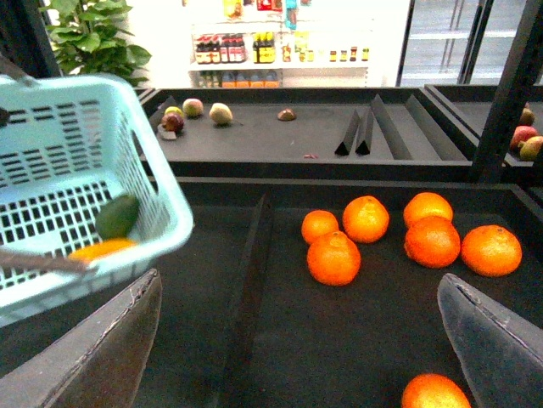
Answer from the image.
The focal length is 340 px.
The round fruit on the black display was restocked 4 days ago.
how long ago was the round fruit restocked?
4 days ago
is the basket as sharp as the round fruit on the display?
No, the basket looks blurry while the fruit is fairly sharp.
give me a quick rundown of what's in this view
It looks like a shop produce display, with round orange fruit scattered on a black surface and a pale blue-green basket on the left. Behind it are more dark bins with a few items, and shelves of bottles at the back. Two grey gripper fingers show at the lower left and right.
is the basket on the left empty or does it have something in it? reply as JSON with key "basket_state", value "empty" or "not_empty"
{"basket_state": "not_empty"}
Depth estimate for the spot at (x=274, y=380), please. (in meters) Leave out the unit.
0.483
